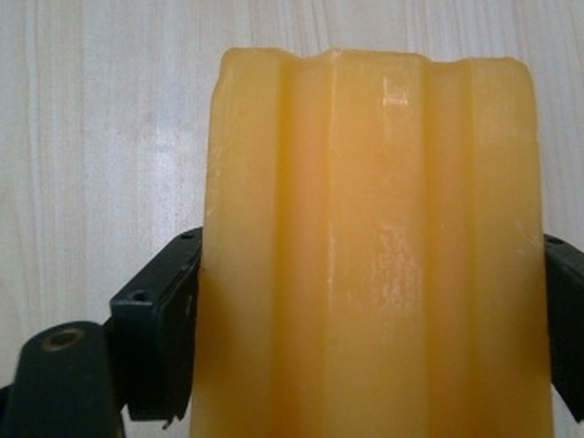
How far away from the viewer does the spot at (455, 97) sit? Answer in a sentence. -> It's about 79 millimetres away.
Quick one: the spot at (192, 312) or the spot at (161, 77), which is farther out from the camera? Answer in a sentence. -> It's the spot at (161, 77).
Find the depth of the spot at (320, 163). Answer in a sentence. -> The depth is 77 millimetres.
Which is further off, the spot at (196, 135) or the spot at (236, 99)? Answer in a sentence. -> It would be the spot at (196, 135).
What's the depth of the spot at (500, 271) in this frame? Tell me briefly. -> Estimated at 73 millimetres.
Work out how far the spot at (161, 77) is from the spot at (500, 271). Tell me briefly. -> roughly 179 millimetres
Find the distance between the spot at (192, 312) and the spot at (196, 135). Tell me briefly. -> About 130 millimetres apart.
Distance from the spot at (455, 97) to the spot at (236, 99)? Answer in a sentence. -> I get 44 millimetres.
